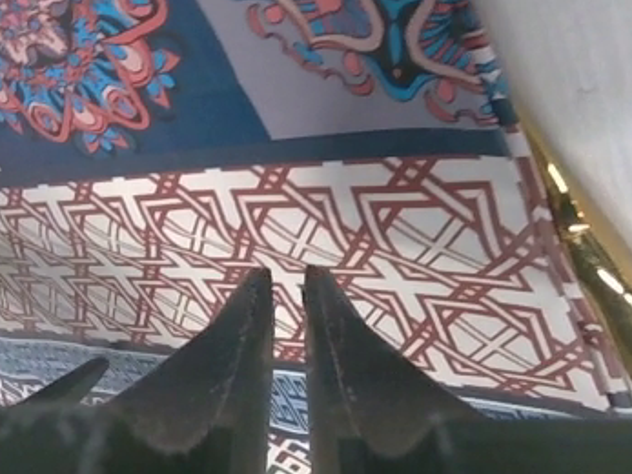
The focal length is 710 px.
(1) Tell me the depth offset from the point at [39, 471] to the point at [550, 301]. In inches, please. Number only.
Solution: 4.8
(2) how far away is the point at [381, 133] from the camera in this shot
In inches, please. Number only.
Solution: 5.8
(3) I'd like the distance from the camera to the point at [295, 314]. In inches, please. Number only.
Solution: 8.4
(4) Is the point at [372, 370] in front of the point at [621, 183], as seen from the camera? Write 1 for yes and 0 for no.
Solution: 1
